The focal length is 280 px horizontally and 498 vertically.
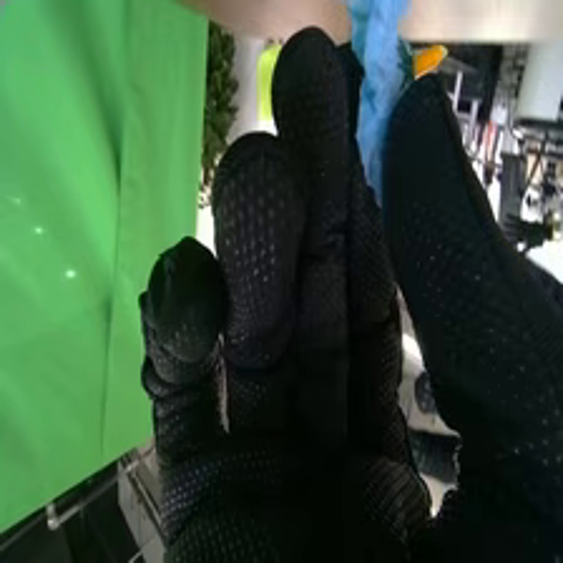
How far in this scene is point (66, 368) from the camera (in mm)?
1114

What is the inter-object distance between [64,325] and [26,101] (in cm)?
45.6

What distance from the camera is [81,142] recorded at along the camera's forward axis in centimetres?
101.3

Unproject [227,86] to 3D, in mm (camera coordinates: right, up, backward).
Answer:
(-591, 1131, -2951)

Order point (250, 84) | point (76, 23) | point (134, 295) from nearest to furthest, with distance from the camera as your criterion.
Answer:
point (76, 23) < point (134, 295) < point (250, 84)

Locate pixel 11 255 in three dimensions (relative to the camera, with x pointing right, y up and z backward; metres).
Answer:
(-0.907, 0.046, -0.937)

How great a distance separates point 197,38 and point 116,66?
1.154 ft

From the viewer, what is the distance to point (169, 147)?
1.24 metres

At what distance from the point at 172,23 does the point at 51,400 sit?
973mm

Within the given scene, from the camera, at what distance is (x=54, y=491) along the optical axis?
3.843 ft

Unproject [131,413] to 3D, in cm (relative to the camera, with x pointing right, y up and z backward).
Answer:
(-71.3, -35.3, -132.2)

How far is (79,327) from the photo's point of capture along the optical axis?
1.11 meters

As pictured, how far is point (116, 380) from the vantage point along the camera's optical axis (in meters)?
1.25

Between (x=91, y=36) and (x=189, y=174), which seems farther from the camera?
(x=189, y=174)

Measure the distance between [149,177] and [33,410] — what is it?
0.66 metres

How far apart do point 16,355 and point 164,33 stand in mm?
863

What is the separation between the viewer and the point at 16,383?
3.317 ft

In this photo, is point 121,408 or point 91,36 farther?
point 121,408

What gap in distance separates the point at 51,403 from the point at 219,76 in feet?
7.43

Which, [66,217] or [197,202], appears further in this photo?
[197,202]

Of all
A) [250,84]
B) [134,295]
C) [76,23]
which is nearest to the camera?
[76,23]

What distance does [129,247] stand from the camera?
118.5cm

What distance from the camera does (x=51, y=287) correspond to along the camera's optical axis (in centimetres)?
103.1
